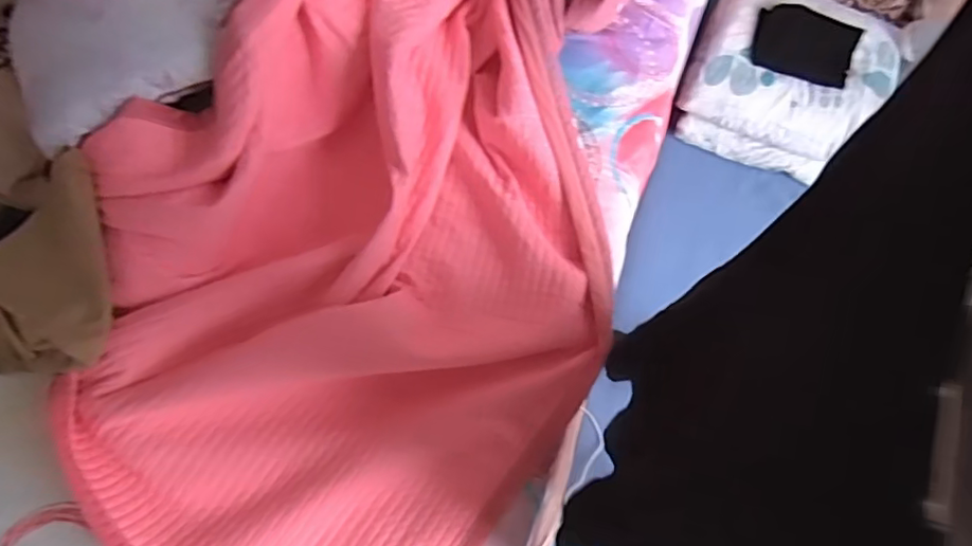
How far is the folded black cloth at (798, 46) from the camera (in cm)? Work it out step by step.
Endpoints: (753, 29), (852, 57)
Actual size ≈ 23.9 cm
Size in pixels = √((852 - 753)² + (57 - 29)²) = 103 px
Focal length ≈ 600 px
Distance from the camera = focal length · actual size / size in pixels = 600 · 23.9 / 103 = 139.2 cm
